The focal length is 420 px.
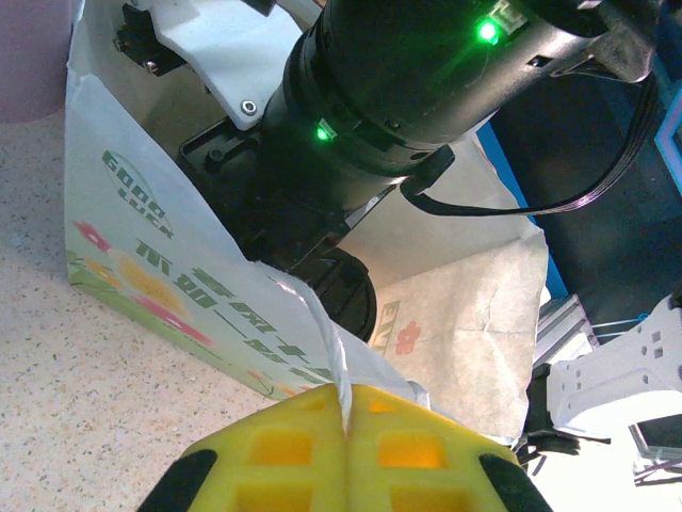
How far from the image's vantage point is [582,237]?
2.248 feet

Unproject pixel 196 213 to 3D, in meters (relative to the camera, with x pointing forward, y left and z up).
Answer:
(0.134, 0.047, 0.013)

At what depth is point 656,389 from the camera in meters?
0.26

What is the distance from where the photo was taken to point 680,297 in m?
0.25

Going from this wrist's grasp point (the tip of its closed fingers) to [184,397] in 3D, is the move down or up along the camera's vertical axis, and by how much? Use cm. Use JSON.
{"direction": "down", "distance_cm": 8.6}

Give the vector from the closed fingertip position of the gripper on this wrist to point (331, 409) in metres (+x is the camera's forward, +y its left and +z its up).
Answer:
(-0.015, 0.003, 0.005)

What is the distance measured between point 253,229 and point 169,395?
251 mm

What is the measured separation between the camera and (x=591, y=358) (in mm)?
337

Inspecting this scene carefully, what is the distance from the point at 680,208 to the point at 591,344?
0.25 meters

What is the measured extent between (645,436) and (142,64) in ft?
2.86

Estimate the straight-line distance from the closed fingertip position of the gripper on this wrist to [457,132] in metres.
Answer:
0.08

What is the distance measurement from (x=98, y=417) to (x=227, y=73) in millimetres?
285

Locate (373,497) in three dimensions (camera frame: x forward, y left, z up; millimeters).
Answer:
(53, -4, -31)

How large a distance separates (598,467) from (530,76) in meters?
0.73

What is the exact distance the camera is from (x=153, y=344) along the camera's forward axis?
1.140ft

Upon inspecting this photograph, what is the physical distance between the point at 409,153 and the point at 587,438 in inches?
15.60

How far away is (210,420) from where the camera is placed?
0.35m

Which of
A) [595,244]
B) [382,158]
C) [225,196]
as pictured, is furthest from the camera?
[595,244]

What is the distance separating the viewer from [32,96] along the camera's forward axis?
0.33 meters

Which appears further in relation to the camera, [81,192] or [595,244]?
[595,244]

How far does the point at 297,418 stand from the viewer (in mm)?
74

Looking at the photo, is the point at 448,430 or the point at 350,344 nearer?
the point at 448,430

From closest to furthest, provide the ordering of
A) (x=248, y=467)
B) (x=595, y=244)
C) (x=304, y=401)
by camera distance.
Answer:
1. (x=248, y=467)
2. (x=304, y=401)
3. (x=595, y=244)

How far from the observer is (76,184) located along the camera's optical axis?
161mm

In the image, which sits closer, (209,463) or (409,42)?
(209,463)

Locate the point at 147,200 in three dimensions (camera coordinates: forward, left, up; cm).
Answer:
(14.1, 6.6, 1.9)

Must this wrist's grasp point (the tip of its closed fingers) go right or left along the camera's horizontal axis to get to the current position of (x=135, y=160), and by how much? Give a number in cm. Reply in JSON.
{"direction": "left", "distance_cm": 6.4}
